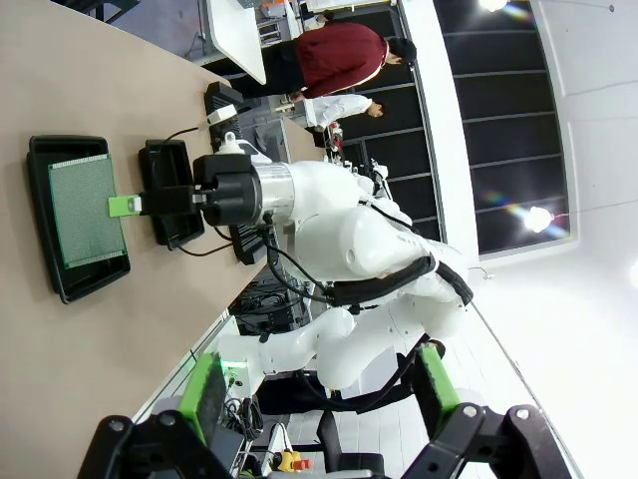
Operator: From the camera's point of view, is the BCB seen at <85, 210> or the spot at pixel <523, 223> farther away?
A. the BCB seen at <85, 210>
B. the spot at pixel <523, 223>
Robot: B
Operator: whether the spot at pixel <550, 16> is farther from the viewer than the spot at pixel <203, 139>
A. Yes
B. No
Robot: A
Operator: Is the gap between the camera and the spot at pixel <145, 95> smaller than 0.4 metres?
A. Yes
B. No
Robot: B
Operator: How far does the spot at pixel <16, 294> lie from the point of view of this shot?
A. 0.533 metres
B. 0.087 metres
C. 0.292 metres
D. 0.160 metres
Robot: C
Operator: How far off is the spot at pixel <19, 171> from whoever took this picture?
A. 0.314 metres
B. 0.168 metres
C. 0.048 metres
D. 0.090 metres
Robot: A
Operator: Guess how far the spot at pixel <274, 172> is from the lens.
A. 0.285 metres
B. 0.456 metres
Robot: B
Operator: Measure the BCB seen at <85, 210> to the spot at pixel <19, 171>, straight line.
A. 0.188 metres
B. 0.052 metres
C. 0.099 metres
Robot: C
